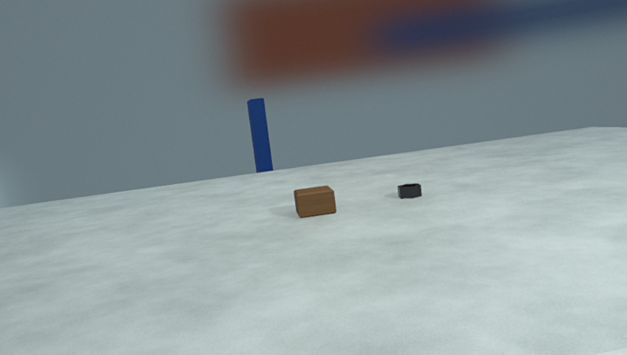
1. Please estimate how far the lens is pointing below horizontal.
7°
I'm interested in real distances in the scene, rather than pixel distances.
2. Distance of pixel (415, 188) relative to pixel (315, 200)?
9 cm
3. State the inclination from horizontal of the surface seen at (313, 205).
90°
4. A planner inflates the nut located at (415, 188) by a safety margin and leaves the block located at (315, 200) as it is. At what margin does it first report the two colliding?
6 cm
